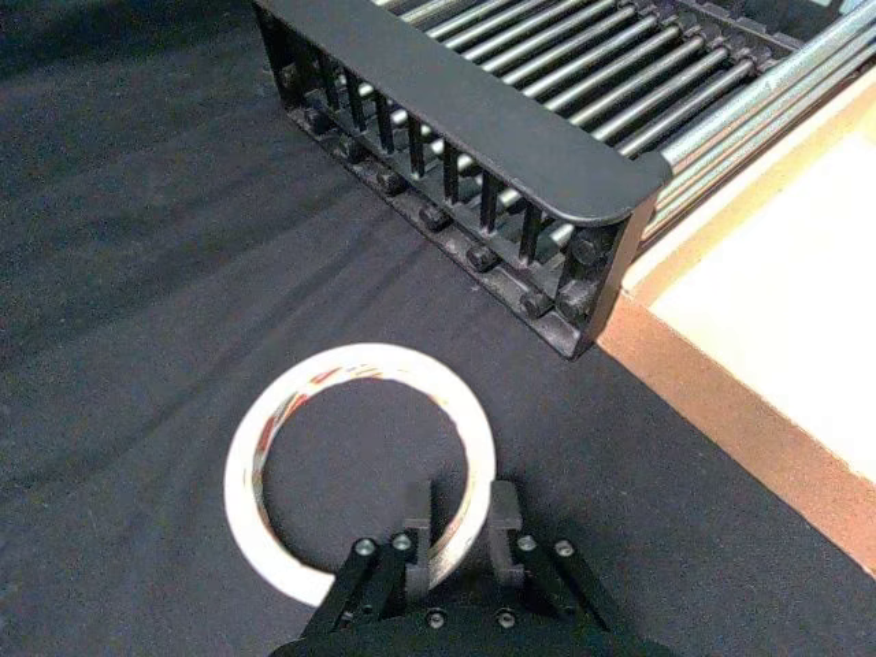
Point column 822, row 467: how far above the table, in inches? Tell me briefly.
Point column 822, row 467 is 1.1 inches above the table.

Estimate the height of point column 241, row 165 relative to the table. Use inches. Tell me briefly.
Point column 241, row 165 is 0.0 inches above the table.

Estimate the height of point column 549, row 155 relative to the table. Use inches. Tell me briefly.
Measured up from the table, point column 549, row 155 is at 3.4 inches.

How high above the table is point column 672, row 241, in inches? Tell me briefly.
Relative to the table, the height of point column 672, row 241 is 1.6 inches.

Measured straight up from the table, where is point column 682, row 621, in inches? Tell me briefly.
Measured up from the table, point column 682, row 621 is at 0.0 inches.

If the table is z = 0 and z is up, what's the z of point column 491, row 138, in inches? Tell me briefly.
Relative to the table, the height of point column 491, row 138 is 3.4 inches.

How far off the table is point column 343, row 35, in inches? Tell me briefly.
Measured up from the table, point column 343, row 35 is at 3.4 inches.

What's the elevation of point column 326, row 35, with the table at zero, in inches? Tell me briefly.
Relative to the table, the height of point column 326, row 35 is 3.4 inches.

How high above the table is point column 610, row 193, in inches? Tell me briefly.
Measured up from the table, point column 610, row 193 is at 3.4 inches.

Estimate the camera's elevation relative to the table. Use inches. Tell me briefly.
The lens's height over the table is 7.4 inches.

